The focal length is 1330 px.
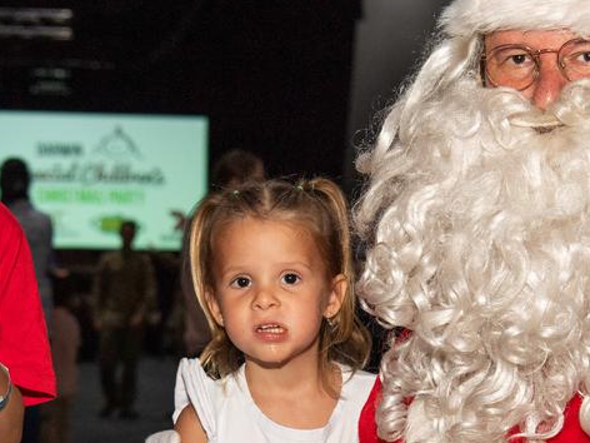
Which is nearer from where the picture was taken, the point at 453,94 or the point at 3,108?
the point at 453,94

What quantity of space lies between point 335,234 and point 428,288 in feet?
1.50

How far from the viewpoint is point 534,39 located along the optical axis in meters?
1.54

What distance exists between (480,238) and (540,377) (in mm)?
165

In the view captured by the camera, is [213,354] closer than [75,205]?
Yes

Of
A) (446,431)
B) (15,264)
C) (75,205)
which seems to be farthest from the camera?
(75,205)

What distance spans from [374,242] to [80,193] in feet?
48.3

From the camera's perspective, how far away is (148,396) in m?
12.0

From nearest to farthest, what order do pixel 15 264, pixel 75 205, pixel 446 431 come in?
pixel 446 431 → pixel 15 264 → pixel 75 205

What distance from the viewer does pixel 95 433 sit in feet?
29.8

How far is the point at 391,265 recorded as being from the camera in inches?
58.1

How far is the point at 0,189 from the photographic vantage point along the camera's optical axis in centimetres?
604

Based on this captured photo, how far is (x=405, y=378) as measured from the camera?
1441 millimetres

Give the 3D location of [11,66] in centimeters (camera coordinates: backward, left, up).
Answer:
(-1624, 339, 184)

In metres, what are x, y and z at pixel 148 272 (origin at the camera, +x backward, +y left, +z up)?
(-10.19, 1.12, -0.39)

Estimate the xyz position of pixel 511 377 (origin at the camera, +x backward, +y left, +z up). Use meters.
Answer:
(-1.34, -0.22, -0.16)

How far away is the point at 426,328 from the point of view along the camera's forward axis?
4.66 feet

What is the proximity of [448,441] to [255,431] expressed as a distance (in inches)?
20.7

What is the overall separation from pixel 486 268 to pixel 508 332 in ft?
0.27

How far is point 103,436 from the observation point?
8943 millimetres

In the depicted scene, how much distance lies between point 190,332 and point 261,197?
9.90ft

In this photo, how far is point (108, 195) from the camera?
634 inches
